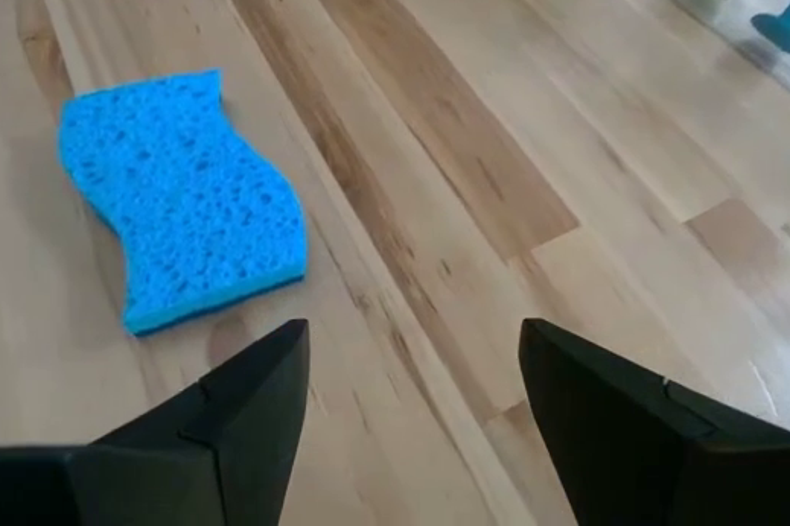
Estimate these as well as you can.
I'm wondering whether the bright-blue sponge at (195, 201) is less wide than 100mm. yep
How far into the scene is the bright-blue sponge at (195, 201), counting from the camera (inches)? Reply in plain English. The range from the camera to the bright-blue sponge at (195, 201) is 7.2in.
